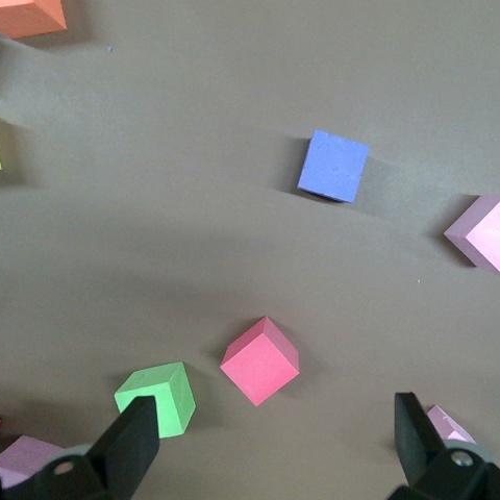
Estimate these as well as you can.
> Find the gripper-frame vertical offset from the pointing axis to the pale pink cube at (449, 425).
Down: 6.6 inches.
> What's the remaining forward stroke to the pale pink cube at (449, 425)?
10.6 inches.
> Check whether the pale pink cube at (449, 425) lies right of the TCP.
Yes.
